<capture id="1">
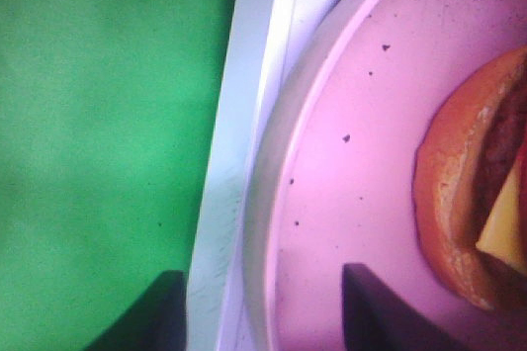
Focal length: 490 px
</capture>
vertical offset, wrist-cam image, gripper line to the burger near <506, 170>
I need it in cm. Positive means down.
-1.9
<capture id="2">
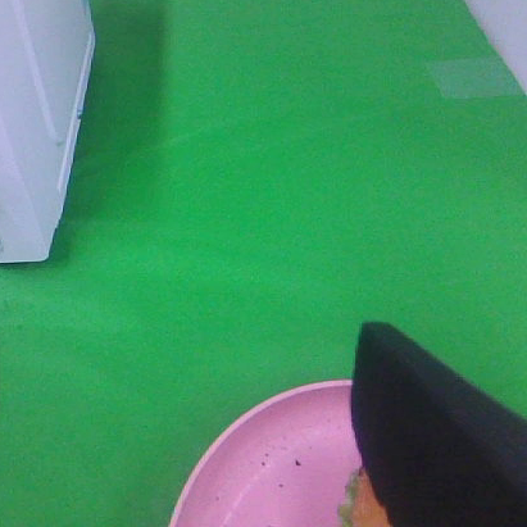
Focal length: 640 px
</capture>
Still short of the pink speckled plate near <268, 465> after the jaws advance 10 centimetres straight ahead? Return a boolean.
True
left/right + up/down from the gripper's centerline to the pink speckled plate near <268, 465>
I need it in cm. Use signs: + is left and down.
[-4.9, +18.8]
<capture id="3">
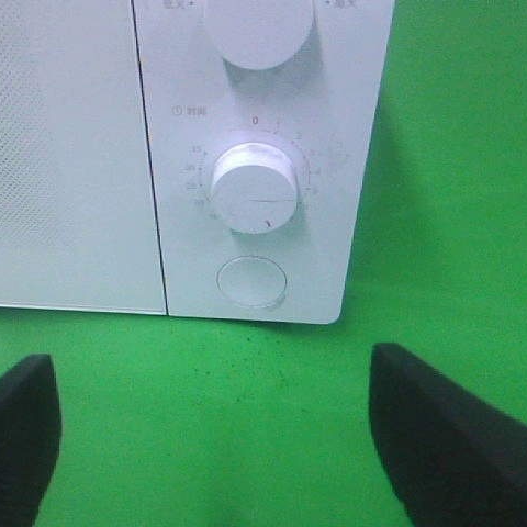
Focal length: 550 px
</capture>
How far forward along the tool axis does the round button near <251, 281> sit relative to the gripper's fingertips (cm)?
16.0
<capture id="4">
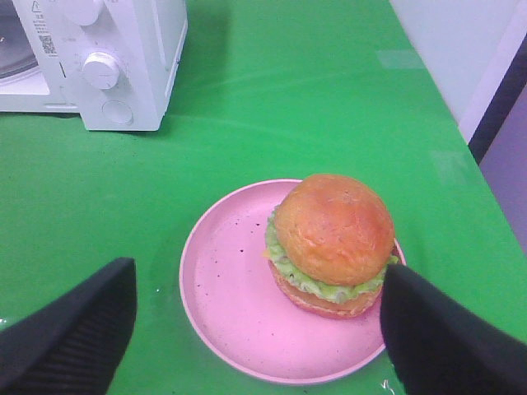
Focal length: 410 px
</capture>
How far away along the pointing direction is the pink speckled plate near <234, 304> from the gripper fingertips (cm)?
21.7
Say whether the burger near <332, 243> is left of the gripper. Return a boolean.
False
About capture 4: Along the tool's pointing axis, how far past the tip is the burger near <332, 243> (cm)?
18.3
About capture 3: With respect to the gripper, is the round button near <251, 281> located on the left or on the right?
right
